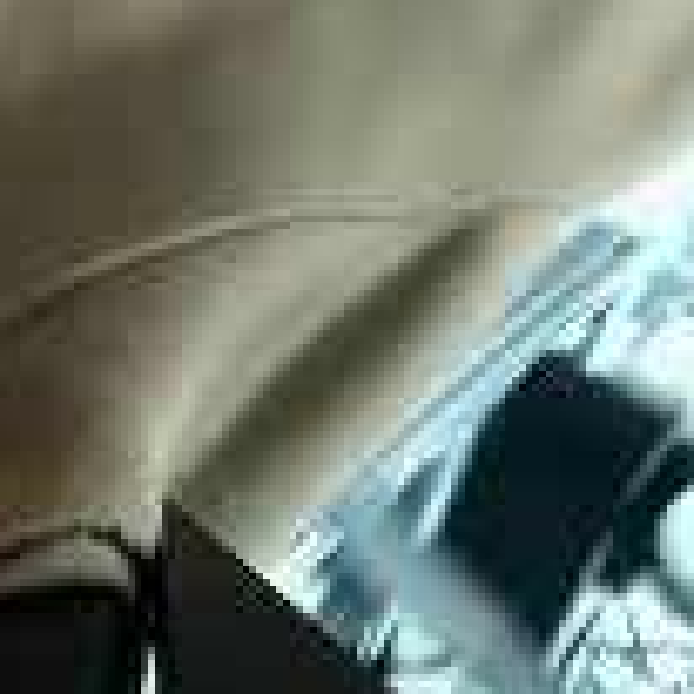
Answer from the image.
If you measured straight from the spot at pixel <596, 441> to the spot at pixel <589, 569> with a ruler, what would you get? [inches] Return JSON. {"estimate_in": 2.3}
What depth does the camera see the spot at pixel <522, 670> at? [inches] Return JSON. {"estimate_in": 23.1}
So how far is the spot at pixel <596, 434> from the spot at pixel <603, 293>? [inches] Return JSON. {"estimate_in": 5.0}
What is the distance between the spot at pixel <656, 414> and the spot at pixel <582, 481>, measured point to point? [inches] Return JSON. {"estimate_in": 1.9}
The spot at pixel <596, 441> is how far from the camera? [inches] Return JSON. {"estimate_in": 29.8}
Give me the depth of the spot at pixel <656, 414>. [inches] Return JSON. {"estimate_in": 30.2}
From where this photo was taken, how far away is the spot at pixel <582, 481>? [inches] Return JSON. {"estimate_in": 29.6}
